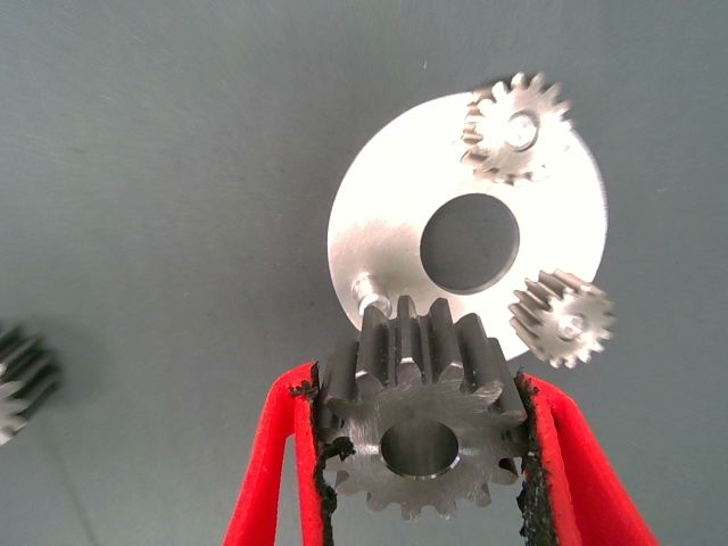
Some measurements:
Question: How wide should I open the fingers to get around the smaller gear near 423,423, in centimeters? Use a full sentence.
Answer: The real-world width of the smaller gear near 423,423 is close to 3.8 centimetres.

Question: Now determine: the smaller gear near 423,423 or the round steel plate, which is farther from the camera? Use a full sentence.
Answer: When the smaller gear near 423,423 and the round steel plate are compared by camera distance, the farther is the round steel plate.

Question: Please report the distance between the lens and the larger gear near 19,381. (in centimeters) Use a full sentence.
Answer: From the viewpoint of this photo, the larger gear near 19,381 is 21.0 centimetres away.

